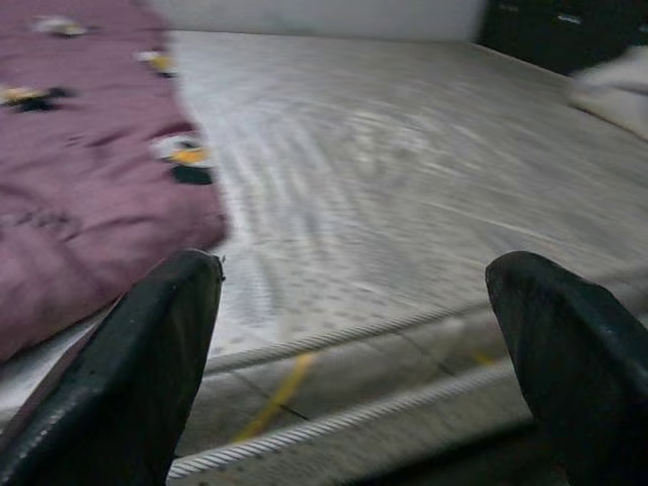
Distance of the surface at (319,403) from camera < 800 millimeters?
Yes
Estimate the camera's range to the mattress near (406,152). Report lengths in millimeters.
687 millimeters
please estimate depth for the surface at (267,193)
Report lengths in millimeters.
531 millimeters
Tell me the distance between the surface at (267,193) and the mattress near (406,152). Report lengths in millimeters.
274 millimeters
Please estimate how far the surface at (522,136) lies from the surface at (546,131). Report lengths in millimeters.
82 millimeters
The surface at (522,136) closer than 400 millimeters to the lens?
No
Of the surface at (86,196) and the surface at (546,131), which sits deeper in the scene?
The surface at (546,131)
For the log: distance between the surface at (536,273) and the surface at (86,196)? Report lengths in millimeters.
386 millimeters
